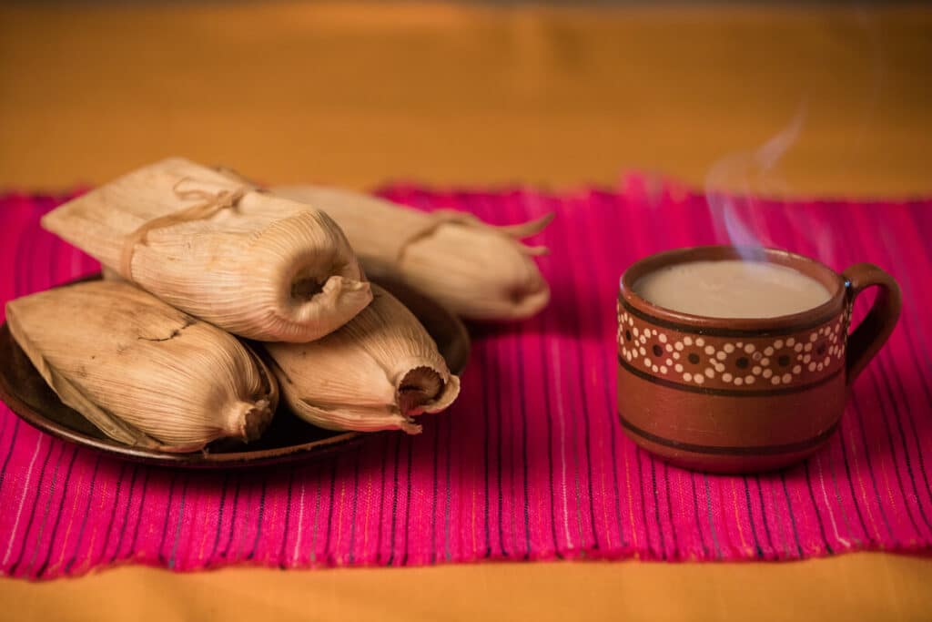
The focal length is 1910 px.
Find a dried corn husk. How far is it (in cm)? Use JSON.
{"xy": [221, 249], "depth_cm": 75.8}
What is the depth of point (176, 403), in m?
0.733
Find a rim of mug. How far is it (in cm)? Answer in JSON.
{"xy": [732, 322], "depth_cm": 73.2}
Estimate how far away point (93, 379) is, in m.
0.757
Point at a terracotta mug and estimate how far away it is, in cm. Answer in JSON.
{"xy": [745, 366], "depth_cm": 73.7}
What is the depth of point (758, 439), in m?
0.751
